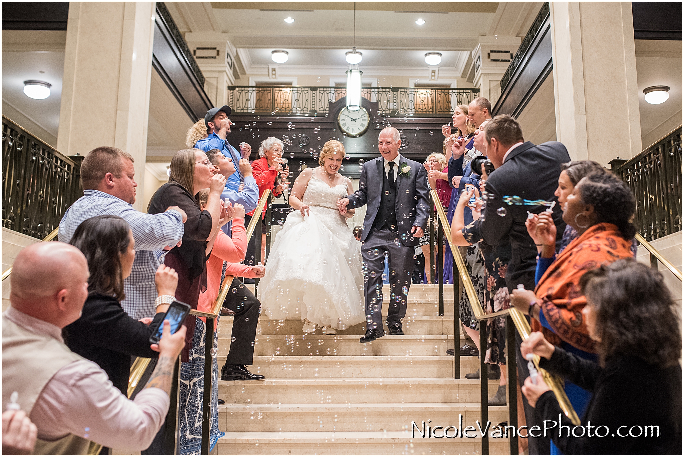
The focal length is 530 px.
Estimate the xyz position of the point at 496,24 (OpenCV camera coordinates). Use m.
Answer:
(3.36, -4.42, 11.46)

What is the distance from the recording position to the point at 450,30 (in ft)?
40.0

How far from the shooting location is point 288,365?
3.99 meters

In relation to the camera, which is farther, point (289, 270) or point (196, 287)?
point (289, 270)

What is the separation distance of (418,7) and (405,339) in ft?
30.2

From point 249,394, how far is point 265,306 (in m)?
1.03

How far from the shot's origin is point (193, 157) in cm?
289

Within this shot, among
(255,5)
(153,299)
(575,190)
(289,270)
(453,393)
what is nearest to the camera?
(575,190)

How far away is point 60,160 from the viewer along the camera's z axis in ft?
18.5

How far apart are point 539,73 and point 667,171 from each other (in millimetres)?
3821

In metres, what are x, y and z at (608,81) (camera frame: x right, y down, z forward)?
(3.06, -1.69, 6.08)

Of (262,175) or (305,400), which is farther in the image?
(262,175)

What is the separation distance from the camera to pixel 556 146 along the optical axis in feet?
8.85

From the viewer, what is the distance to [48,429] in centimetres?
143

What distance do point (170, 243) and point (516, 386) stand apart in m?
1.68

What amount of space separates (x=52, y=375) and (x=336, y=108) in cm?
1102

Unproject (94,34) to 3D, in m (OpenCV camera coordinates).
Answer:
(-3.08, -2.41, 6.55)

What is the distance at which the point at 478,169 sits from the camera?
124 inches

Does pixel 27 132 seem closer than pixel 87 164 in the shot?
No

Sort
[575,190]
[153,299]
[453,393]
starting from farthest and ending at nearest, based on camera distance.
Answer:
[453,393] → [153,299] → [575,190]

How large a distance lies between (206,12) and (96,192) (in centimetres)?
1028

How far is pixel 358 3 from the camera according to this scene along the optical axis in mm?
11484

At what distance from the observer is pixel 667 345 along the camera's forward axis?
143 centimetres
